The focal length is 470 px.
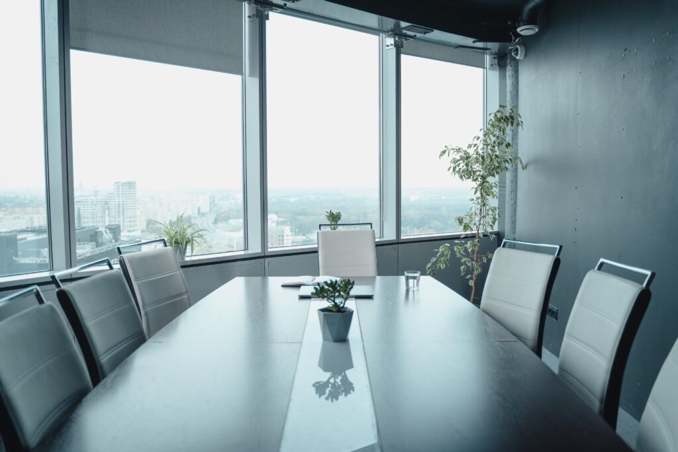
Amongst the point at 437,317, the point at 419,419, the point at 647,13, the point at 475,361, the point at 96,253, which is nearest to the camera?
the point at 419,419

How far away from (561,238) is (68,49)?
4059 millimetres

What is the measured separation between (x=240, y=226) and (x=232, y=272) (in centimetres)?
45

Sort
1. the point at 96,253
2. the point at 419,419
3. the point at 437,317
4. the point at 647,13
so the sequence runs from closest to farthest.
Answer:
the point at 419,419
the point at 437,317
the point at 647,13
the point at 96,253

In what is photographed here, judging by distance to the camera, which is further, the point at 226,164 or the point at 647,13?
the point at 226,164

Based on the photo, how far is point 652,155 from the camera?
9.46 ft

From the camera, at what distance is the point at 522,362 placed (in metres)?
1.51

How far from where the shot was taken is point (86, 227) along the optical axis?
3.52 m

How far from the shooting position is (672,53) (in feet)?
8.85

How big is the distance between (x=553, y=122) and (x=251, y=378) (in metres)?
3.67

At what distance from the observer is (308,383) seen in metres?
1.39

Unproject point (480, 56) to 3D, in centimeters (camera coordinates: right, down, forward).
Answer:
(164, -197, 548)

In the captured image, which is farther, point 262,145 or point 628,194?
point 262,145

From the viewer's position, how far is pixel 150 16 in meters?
3.67

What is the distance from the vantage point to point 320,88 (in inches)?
182

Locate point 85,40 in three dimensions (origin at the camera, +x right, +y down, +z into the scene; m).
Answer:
(-1.84, -1.34, 3.41)

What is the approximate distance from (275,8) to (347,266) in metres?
2.31

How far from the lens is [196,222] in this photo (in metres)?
4.10

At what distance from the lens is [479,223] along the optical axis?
482 centimetres

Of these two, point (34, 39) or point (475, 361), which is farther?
point (34, 39)

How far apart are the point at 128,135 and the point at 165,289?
1688mm

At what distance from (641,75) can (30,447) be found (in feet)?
11.6

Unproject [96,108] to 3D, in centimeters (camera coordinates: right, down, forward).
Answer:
(-183, -89, 356)
